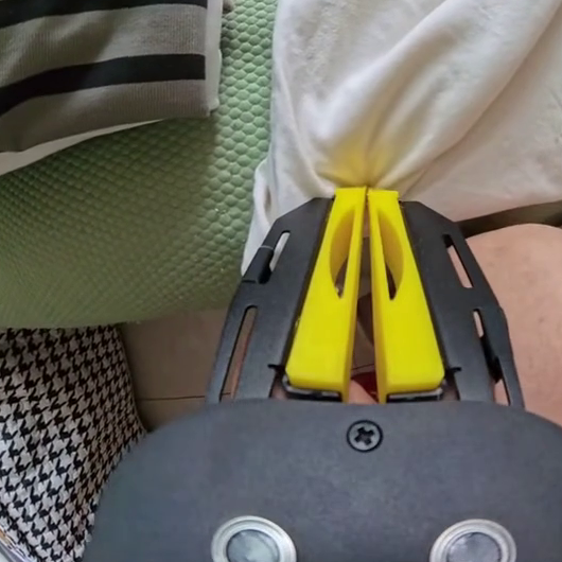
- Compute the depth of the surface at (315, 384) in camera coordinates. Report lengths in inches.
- Roughly 2.8 in.
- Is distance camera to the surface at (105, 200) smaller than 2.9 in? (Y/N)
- N.
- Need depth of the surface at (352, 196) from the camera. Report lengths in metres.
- Roughly 0.110 m.
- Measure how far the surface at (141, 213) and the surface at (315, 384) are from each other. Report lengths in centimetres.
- Roughly 13.3 cm.
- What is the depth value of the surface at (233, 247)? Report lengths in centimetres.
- Roughly 15.9 cm.
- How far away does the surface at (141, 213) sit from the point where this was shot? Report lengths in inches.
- Roughly 6.1 in.
